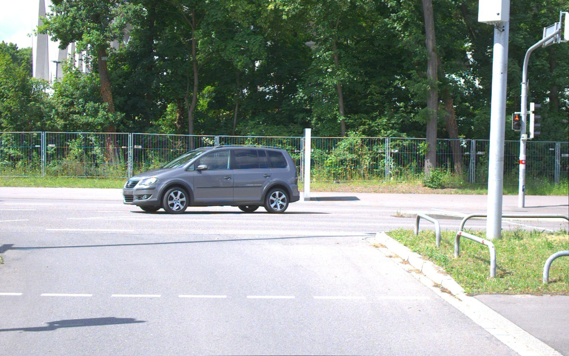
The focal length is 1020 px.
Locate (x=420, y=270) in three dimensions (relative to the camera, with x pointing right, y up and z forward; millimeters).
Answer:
(1734, -1205, 12819)

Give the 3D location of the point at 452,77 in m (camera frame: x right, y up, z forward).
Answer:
(7.13, 4.03, 42.56)

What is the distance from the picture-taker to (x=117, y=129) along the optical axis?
1710 inches

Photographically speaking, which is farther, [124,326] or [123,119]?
[123,119]

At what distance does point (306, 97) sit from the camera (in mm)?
44801

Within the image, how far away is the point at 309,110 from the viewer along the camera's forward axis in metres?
45.3

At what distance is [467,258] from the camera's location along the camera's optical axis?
13.1 metres

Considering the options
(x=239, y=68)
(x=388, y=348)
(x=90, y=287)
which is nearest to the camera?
(x=388, y=348)

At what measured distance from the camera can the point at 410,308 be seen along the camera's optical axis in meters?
10.0

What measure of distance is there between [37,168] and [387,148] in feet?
47.6

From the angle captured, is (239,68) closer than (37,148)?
No

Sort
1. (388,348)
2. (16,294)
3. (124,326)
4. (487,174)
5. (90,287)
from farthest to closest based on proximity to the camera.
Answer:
(487,174)
(90,287)
(16,294)
(124,326)
(388,348)

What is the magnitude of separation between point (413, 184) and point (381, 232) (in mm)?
22399

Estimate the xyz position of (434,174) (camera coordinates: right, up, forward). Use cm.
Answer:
(590, 1, 3961)

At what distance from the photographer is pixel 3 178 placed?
133ft

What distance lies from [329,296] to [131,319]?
95.1 inches

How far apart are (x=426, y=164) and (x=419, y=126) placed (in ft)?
7.71

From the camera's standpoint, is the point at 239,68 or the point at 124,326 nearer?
the point at 124,326

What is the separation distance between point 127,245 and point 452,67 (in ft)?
98.7

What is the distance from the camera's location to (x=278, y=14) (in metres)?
42.8

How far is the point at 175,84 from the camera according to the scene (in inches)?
1795

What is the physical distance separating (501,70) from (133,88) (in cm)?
1638

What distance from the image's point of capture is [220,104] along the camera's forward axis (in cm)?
4823
